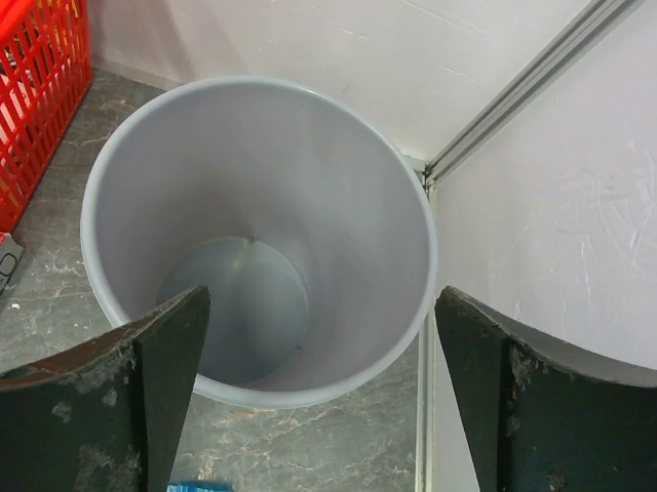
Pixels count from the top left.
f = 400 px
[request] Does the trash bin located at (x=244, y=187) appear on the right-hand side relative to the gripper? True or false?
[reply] false
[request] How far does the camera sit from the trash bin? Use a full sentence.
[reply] The distance between the lens and the trash bin is 424 millimetres.
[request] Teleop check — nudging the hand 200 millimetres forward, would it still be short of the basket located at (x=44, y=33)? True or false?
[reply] true
